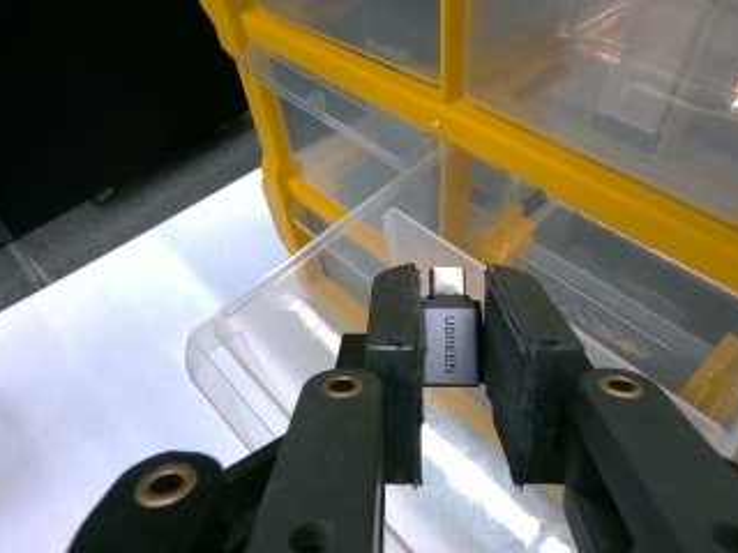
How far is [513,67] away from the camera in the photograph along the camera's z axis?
141 millimetres

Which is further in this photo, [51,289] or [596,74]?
[51,289]

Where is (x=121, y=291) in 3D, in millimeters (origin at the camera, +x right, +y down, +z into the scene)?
(-199, 12, 420)

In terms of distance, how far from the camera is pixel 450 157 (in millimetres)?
178

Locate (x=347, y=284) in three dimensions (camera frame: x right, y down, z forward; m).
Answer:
(-0.014, 0.006, 0.349)

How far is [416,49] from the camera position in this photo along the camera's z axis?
0.166 m

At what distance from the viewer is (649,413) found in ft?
0.203

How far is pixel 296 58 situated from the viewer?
0.214m

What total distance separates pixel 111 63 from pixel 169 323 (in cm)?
112.4

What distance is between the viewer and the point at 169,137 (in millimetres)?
1469

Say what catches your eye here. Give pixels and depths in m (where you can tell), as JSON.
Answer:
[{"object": "clear drawer", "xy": [300, 335]}, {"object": "small grey USB adapter", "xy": [453, 342], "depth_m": 0.090}]

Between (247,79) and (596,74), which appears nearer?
(596,74)

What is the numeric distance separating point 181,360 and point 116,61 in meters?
1.162

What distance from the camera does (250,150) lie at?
1593 millimetres

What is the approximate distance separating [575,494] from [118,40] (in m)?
1.451

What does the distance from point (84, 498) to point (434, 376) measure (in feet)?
1.021

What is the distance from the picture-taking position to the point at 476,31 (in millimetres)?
143

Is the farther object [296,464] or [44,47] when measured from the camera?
[44,47]
